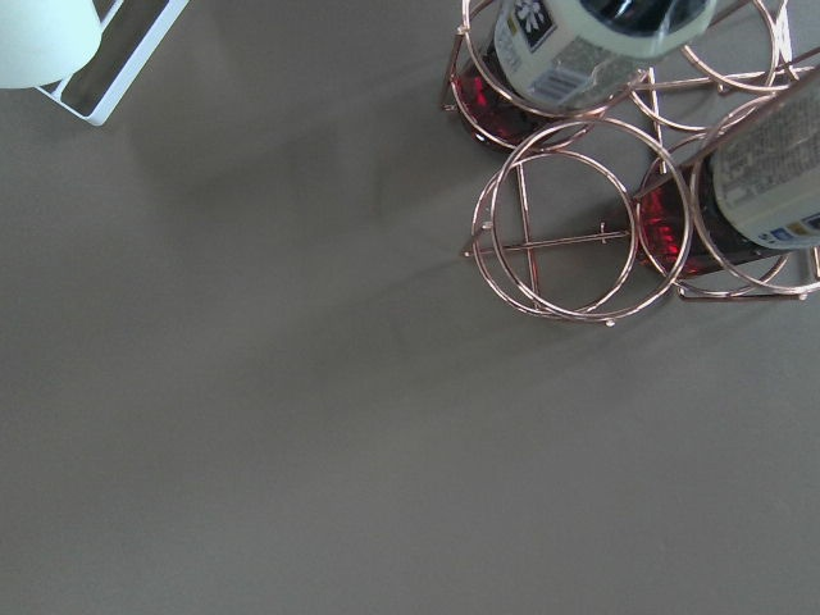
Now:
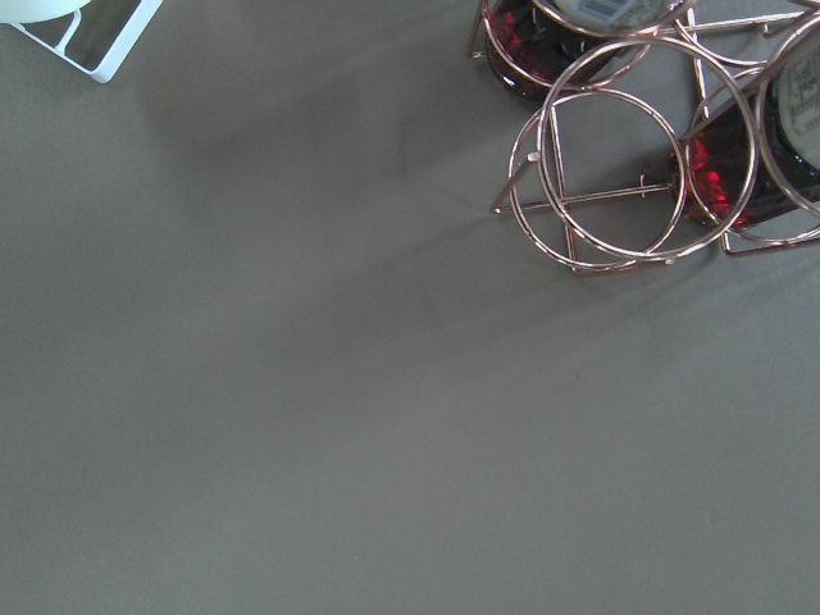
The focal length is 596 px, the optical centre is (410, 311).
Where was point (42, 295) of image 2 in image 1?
[36, 325]
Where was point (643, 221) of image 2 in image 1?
[604, 266]
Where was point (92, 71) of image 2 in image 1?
[87, 115]
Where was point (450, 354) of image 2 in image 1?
[419, 387]
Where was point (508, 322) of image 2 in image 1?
[474, 358]
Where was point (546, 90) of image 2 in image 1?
[513, 143]
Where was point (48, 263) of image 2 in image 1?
[41, 295]
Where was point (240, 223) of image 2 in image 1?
[224, 261]
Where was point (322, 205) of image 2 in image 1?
[301, 245]
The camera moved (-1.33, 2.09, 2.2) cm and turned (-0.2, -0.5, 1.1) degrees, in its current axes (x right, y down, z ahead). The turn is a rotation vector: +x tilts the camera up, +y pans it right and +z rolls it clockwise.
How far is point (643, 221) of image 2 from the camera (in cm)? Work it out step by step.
In image 1: (604, 266)
Lens distortion: small
Without the rotation = (604, 266) rotated by (0.2, 0.5, -1.1) degrees = (609, 260)
Disparity in y = 260 - 221 = 39 px
Pixels from centre = 260 - 311 = -51 px
Depth = (focal length · move down - pixels from centre · move ahead) / disparity = (596 · 2.09 - (-51) · 2.2) / 39 = (1245.64 - (-112.2)) / 39 = 1357.84 / 39 = 34.8 cm
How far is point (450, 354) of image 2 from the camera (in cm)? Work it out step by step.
In image 1: (419, 387)
Lens distortion: small
Without the rotation = (419, 387) rotated by (0.2, 0.5, -1.1) degrees = (426, 385)
Disparity in y = 385 - 354 = 31 px
Pixels from centre = 385 - 311 = 74 px
Depth = (focal length · move down - pixels from centre · move ahead) / disparity = (596 · 2.09 - 74 · 2.2) / 31 = (1245.64 - 162.8) / 31 = 1082.84 / 31 = 34.9 cm
